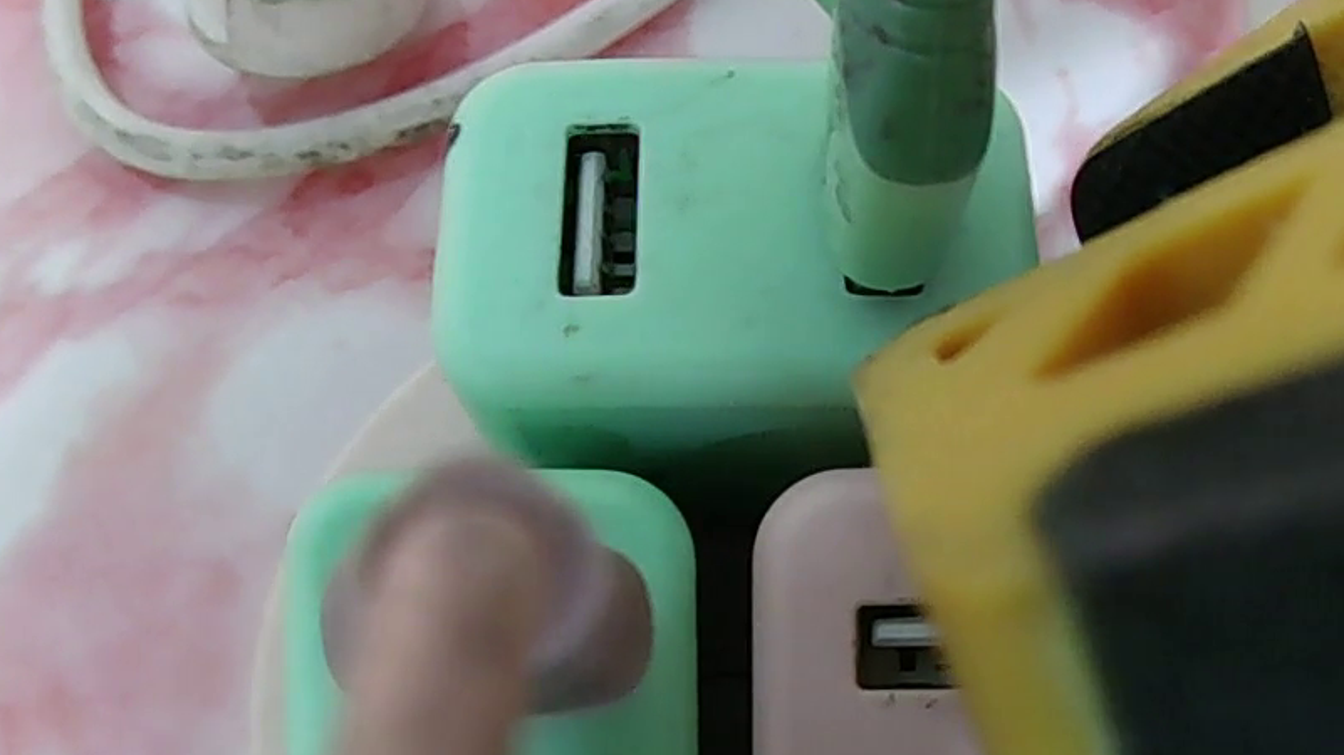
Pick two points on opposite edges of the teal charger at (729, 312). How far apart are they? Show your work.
Physical span ≈ 2.8 cm
Edges: (712, 481), (756, 63)
Apparent span = √((756 − 712)² + (481 − 63)²) = 420 px
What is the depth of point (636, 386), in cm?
6.7
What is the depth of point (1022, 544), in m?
0.029
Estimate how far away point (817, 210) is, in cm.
6.7
